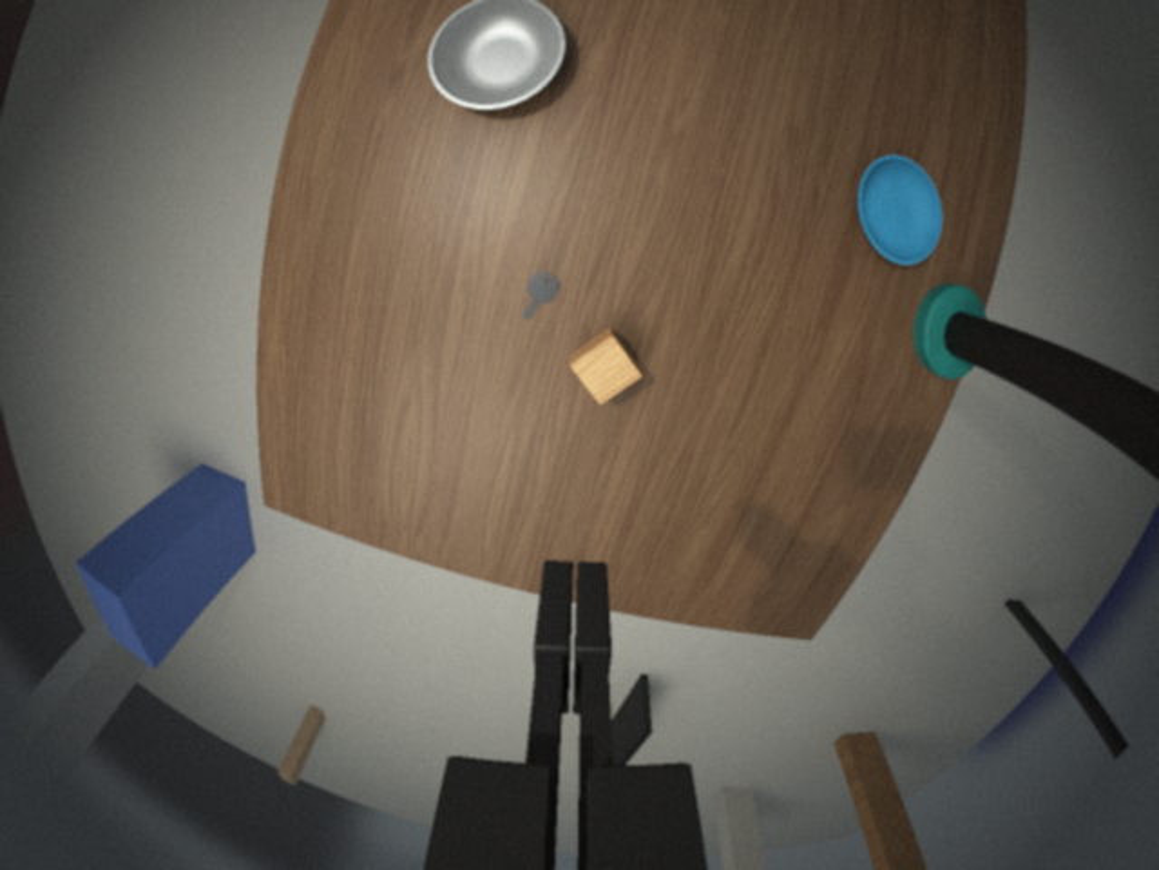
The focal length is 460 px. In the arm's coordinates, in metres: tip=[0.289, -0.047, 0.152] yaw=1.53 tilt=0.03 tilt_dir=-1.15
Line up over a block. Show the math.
Block: pixel (605, 365)
Going straight down, the gripper lands at: (591, 368)
Error right in the image ≈ 0.011 m
Error up in the image ≈ 0.002 m
Image right, in the arm's axes = (cos(yaw), sin(yaw)) = (cos(1.53), sin(1.53)) = (0.041, 0.999)
Image up, in the arm's axes = (-sin(yaw), cos(yaw)) = (-0.999, 0.041)
Move = error right × image right + error up × image up = 0.011 × (0.041, 0.999) + 0.002 × (-0.999, 0.041) = (-0.002, 0.011) m
Goal = tip + move = (0.289, -0.047) + (-0.002, 0.011) = (0.287, -0.036) m
Length of the move = √((-0.002)² + 0.011²) = 0.011 m
Already lined up (within 0.02 m)? 0.011 < 0.02, so yes
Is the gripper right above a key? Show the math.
Key: pixel (540, 290)
Going straight down, the gripper lands at: (591, 368)
Error right in the image ≈ -0.041 m
Error up in the image ≈ 0.052 m
Image right, in the arm's axes = (cos(yaw), sin(yaw)) = (cos(1.53), sin(1.53)) = (0.041, 0.999)
Image up, in the arm's axes = (-sin(yaw), cos(yaw)) = (-0.999, 0.041)
Move = error right × image right + error up × image up = -0.041 × (0.041, 0.999) + 0.052 × (-0.999, 0.041) = (-0.054, -0.039) m
Goal = tip + move = (0.289, -0.047) + (-0.054, -0.039) = (0.235, -0.086) m
Length of the move = √((-0.054)² + (-0.039)²) = 0.067 m
Lined up (within 0.02 m)? 0.067 ≥ 0.02, so no
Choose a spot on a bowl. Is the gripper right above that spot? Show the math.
Bowl: pixel (497, 53)
Going straight down, the gripper lands at: (591, 368)
Error right in the image ≈ -0.079 m
Error up in the image ≈ 0.249 m
Image right, in the arm's axes = (cos(yaw), sin(yaw)) = (cos(1.53), sin(1.53)) = (0.041, 0.999)
Image up, in the arm's axes = (-sin(yaw), cos(yaw)) = (-0.999, 0.041)
Move = error right × image right + error up × image up = -0.079 × (0.041, 0.999) + 0.249 × (-0.999, 0.041) = (-0.252, -0.069) m
Goal = tip + move = (0.289, -0.047) + (-0.252, -0.069) = (0.037, -0.116) m
Length of the move = √((-0.252)² + (-0.069)²) = 0.261 m
Lined up (within 0.02 m)? 0.261 ≥ 0.02, so no
